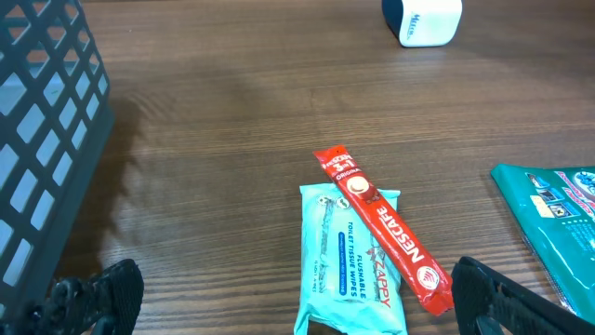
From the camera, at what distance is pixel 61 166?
0.222 m

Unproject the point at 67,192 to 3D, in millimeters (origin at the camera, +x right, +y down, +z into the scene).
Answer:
(-182, 19, 235)

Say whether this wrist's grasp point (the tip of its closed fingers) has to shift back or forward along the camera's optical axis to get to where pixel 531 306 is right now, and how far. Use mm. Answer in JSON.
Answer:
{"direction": "back", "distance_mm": 28}

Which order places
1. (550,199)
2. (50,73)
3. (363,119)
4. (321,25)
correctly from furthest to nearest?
(321,25), (363,119), (550,199), (50,73)

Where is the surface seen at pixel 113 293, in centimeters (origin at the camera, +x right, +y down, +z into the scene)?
(-4.9, 3.3, 7.8)

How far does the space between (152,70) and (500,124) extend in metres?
0.439

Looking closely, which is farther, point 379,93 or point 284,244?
point 379,93

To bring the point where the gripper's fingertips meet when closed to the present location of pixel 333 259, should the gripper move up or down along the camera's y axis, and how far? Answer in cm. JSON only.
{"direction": "down", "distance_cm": 2.9}

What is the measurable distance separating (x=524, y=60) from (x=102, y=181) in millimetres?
568

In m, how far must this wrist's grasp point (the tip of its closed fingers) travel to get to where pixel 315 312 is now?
0.108

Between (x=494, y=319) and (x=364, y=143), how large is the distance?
25.8 cm

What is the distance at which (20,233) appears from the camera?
0.180 meters

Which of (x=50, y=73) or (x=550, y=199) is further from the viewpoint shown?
(x=550, y=199)

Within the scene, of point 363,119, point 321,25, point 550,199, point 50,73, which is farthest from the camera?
point 321,25

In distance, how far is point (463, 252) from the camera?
24.9 cm

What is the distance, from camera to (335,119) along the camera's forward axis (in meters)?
0.346

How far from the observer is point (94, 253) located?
0.778 ft

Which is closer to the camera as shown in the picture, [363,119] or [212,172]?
[212,172]

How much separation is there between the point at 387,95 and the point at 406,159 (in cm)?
10.5

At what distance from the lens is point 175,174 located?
0.289 metres

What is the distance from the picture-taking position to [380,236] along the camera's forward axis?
0.218 m

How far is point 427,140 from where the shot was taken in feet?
1.083

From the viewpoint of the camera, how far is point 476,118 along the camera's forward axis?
14.00 inches

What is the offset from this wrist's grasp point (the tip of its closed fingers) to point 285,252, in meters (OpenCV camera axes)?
(-0.009, 0.034, 0.148)

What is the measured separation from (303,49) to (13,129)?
0.350 m

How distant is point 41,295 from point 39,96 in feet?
0.442

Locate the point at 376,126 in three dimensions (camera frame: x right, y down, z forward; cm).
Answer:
(8.8, -4.8, 34.1)
